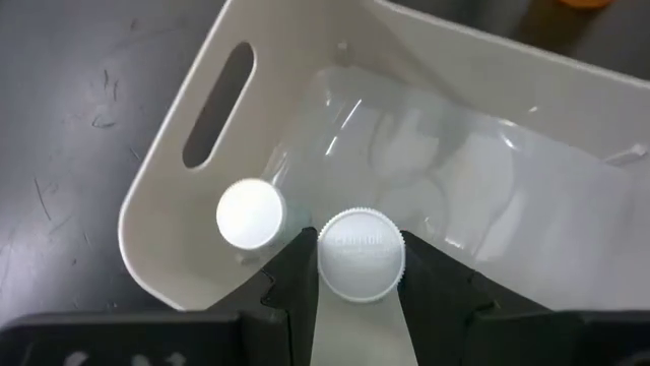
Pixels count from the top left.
### Is the small white-capped bottle seen at (x=362, y=253) further back in the scene than pixel (x=114, y=56)?
A: Yes
B: No
B

### distance pixel (x=114, y=56) and the small white-capped bottle seen at (x=362, y=253)
A: 2.3 inches
B: 17.9 inches
C: 4.6 inches
D: 9.1 inches
D

### Work out how far pixel (x=60, y=219) is from the camera's viewpoint.
A: 8.4 inches
B: 2.2 inches
C: 4.3 inches
A

### Does the gap between the lens and pixel (x=478, y=227) exceed 10 inches?
A: No
B: Yes
A

### What depth does the camera see pixel (x=313, y=159) at?
A: 13.3 inches
B: 24.4 inches
C: 7.3 inches
C

